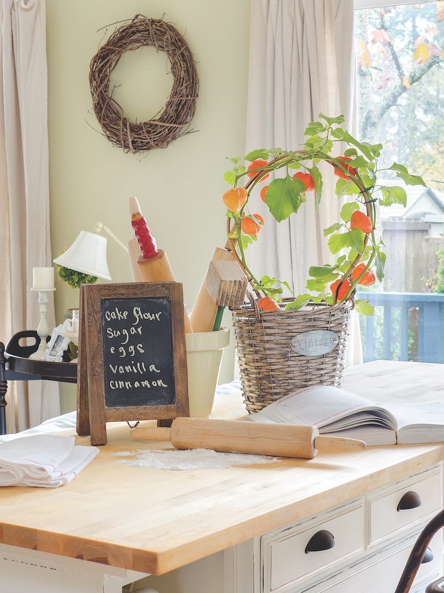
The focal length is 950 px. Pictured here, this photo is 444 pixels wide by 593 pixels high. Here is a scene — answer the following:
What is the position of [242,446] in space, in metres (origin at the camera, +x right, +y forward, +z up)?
(0.03, 1.58, -0.24)

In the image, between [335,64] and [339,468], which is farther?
[335,64]

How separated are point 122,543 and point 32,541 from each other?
0.44ft

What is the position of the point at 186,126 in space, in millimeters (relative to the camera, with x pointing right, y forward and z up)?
(-159, 4285, 769)

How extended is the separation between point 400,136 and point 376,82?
250 mm

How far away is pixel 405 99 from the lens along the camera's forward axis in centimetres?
386

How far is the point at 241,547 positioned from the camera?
4.69 feet

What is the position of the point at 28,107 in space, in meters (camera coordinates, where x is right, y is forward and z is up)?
(-0.95, 4.63, 0.93)

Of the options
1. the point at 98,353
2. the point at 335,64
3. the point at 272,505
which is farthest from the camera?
the point at 335,64

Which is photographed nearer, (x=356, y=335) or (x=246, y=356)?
(x=246, y=356)

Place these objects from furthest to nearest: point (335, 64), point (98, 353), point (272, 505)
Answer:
1. point (335, 64)
2. point (98, 353)
3. point (272, 505)

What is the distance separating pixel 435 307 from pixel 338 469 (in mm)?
2468

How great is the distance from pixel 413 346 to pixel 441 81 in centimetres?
107

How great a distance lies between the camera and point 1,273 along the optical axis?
4.72 metres

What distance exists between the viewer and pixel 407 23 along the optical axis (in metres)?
3.83

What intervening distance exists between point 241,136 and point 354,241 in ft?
7.86

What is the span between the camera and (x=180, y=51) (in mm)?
4234

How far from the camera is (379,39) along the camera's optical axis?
390 cm

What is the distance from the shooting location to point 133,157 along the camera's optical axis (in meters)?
4.47

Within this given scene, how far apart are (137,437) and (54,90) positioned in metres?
3.31

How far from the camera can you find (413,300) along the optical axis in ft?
12.8

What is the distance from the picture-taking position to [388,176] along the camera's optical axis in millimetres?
3970

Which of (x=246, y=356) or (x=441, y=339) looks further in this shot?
(x=441, y=339)
